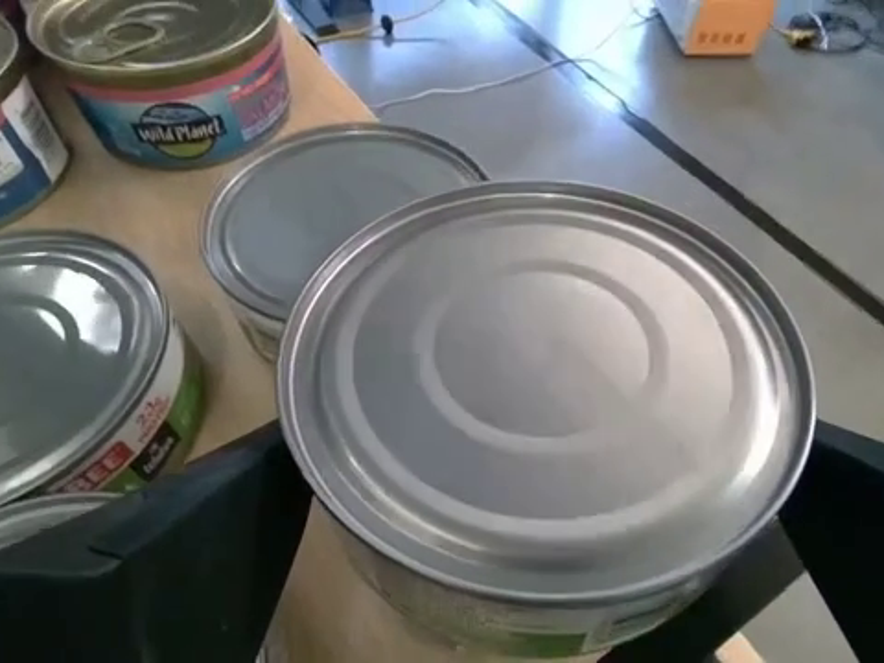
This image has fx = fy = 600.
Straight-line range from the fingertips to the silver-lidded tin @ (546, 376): 17 mm.
